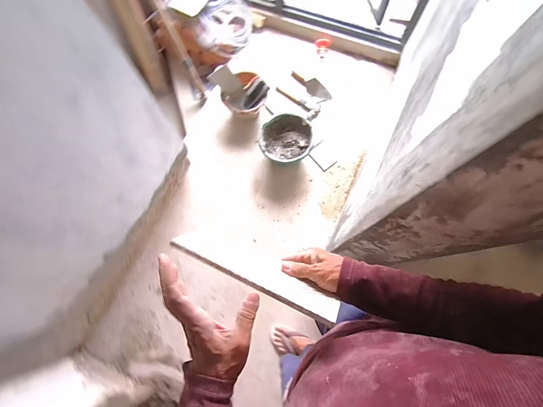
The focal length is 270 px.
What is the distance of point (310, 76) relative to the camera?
5.097 feet

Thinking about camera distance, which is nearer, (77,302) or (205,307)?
(77,302)

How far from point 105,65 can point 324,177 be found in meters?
1.02

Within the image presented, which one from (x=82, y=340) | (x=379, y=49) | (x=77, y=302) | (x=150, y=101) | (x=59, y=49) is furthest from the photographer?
(x=379, y=49)

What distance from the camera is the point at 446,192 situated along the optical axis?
31.4cm

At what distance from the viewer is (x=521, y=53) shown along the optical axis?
0.779 feet

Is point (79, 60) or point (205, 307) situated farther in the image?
point (205, 307)

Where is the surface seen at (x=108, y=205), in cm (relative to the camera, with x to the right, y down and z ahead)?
(-59.4, 0.7, 99.2)

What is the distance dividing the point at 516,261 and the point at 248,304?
147.5 cm

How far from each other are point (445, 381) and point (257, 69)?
5.531 feet

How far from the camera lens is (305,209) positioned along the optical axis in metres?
1.38

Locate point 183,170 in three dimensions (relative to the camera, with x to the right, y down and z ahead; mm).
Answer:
(-468, -177, 1451)

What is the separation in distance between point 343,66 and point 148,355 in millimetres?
1783

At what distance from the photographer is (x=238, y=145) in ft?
4.89

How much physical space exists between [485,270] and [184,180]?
154.8 cm

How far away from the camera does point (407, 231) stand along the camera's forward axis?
1.590 feet

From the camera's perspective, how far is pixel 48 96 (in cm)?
67.1

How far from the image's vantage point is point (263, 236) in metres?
1.35

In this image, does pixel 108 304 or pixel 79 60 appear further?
pixel 108 304

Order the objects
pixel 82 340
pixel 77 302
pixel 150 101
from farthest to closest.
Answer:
pixel 82 340
pixel 77 302
pixel 150 101

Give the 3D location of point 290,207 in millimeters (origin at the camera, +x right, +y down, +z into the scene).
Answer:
(99, 21, 1395)

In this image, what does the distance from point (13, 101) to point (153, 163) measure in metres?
0.52

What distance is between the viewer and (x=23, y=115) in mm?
644
